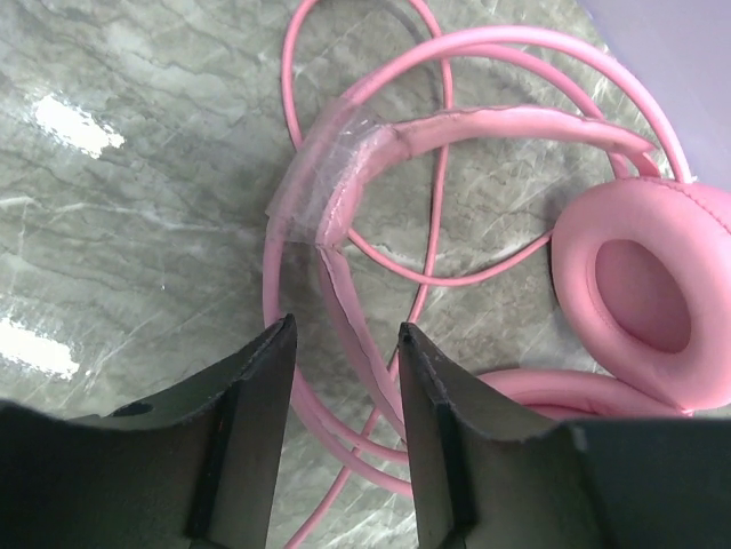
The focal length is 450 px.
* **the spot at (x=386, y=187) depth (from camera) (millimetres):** 198
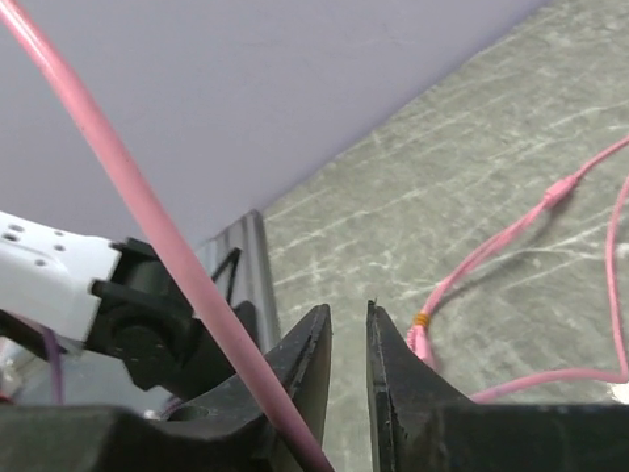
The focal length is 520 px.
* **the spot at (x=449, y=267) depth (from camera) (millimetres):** 406
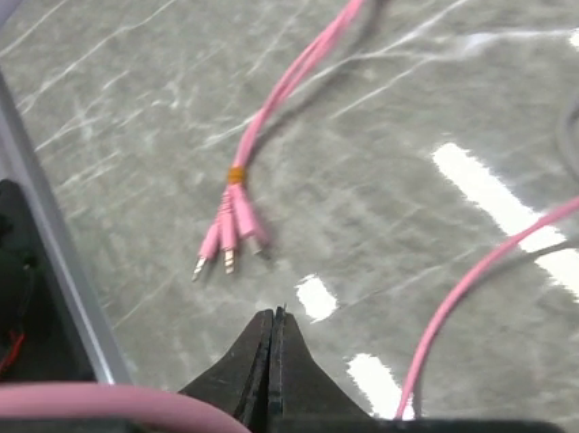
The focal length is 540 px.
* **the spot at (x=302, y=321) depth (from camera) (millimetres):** 268
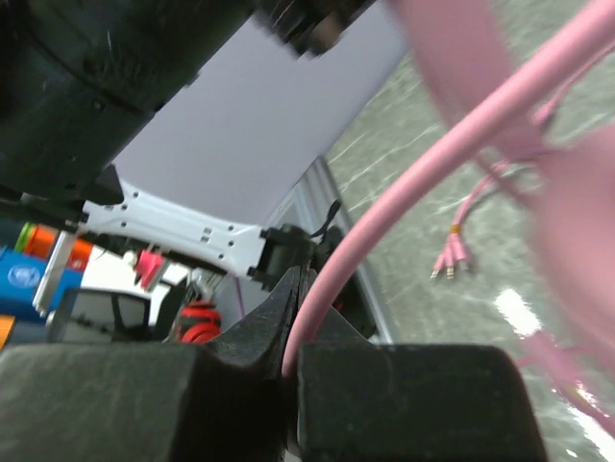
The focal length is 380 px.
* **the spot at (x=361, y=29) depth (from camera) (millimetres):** 608
